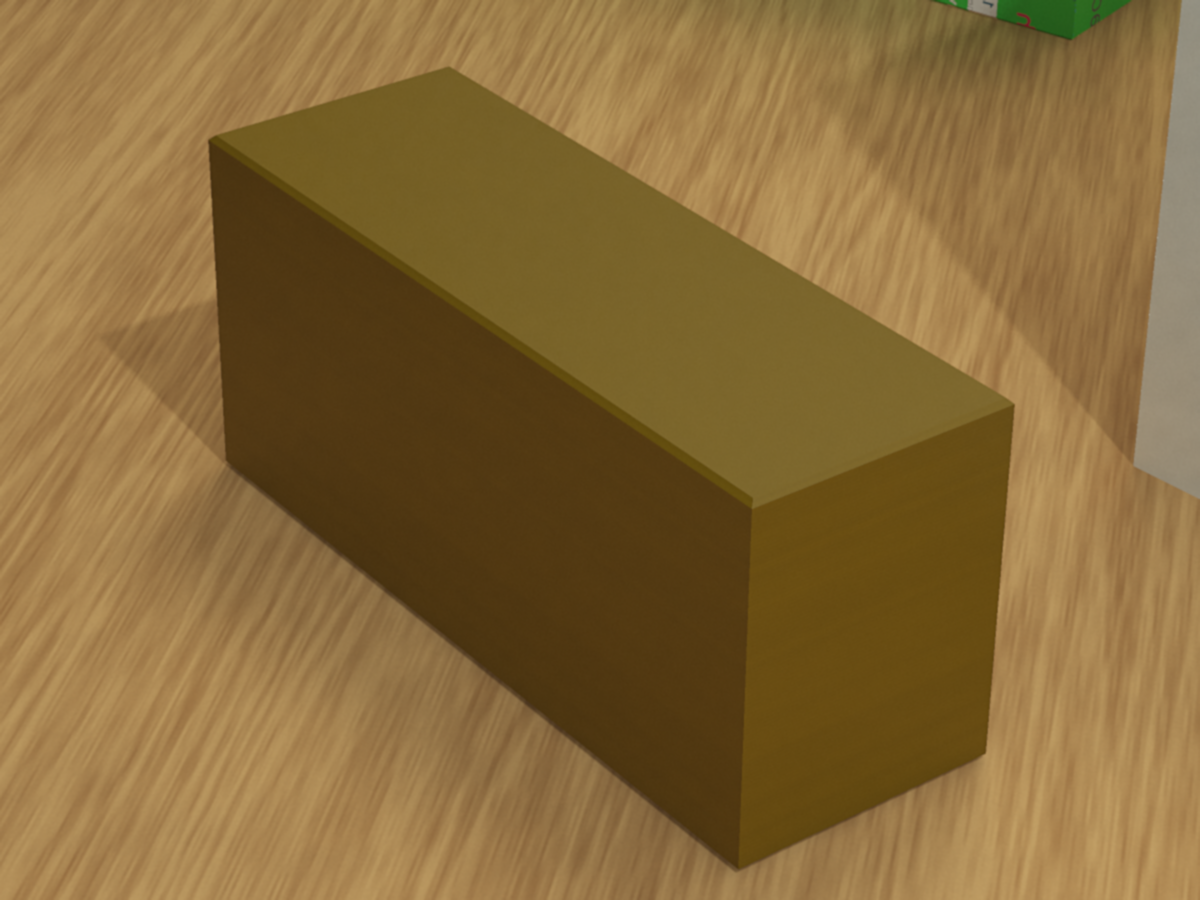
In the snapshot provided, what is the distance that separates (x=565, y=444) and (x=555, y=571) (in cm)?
2.3

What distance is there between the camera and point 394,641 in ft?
1.72

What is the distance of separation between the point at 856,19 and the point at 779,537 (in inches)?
11.81

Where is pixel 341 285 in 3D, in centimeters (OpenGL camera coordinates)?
(-3.9, 2.5, -51.8)

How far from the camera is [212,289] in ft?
2.04

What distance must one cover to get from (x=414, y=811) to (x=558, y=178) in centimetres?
10.3

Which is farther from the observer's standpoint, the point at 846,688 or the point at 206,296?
the point at 206,296

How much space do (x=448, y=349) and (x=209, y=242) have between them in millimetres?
153

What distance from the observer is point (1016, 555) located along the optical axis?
0.55 meters

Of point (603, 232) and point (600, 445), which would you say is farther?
point (603, 232)

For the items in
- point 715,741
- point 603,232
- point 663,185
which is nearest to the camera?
point 715,741

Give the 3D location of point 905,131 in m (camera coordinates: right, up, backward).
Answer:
(0.061, 0.064, -0.683)

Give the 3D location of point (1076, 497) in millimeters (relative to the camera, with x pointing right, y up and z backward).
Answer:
(79, -8, -564)

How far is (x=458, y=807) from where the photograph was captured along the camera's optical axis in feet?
1.60

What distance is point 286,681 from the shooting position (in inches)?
20.31

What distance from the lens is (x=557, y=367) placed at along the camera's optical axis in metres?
0.48

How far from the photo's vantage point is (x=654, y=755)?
1.591 feet

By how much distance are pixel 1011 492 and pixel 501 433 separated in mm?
110

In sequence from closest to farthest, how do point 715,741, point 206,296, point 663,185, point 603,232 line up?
point 715,741
point 603,232
point 206,296
point 663,185

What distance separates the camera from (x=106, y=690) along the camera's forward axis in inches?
20.21

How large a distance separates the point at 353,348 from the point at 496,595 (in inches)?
1.78

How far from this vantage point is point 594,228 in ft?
1.68

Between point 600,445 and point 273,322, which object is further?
point 273,322
